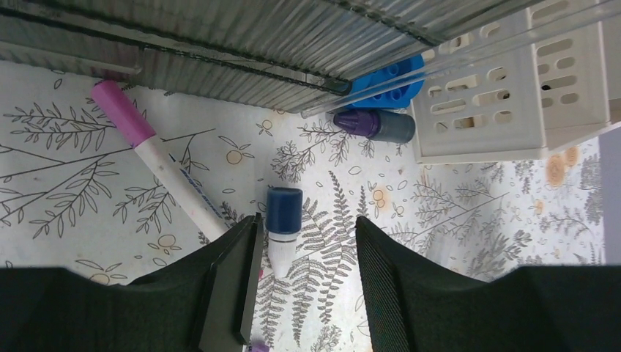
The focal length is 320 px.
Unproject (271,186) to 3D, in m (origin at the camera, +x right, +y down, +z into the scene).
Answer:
(-0.024, 0.004, 0.187)

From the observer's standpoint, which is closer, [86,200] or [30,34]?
[30,34]

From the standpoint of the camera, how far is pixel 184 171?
6.27 inches

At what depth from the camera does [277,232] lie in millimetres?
172

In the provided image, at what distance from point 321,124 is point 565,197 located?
1.088 feet

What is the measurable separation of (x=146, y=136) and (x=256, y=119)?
59mm

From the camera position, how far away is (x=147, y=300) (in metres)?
0.047

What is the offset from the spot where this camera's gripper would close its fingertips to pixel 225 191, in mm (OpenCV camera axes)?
(-46, -12, 25)

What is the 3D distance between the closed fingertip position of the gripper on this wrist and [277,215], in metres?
0.027

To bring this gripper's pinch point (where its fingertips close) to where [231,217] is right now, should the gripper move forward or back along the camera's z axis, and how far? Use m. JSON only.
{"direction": "forward", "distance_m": 0.027}

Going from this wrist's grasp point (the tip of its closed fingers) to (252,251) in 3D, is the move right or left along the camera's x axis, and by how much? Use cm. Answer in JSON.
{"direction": "left", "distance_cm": 2.1}

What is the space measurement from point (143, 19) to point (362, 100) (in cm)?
13.0

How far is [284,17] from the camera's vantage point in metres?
0.088

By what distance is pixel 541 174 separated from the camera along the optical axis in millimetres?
333

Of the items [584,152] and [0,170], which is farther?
[584,152]

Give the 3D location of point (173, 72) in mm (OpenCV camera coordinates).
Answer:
(-57, -44, 129)

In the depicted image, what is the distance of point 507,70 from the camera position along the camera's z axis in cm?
17.2

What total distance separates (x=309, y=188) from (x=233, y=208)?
0.049 m

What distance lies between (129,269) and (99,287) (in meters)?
0.130

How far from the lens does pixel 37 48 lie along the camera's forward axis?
0.105 metres

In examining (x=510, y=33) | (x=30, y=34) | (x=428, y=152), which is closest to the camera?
(x=30, y=34)

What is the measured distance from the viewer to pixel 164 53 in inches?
4.29

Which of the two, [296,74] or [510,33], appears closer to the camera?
[296,74]

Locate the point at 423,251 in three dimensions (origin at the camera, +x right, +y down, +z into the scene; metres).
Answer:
(0.089, 0.057, 0.249)

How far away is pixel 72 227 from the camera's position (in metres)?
0.142

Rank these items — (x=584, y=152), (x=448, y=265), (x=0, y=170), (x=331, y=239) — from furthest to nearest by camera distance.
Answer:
(x=584, y=152), (x=448, y=265), (x=331, y=239), (x=0, y=170)

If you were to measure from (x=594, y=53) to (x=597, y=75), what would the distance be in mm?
14
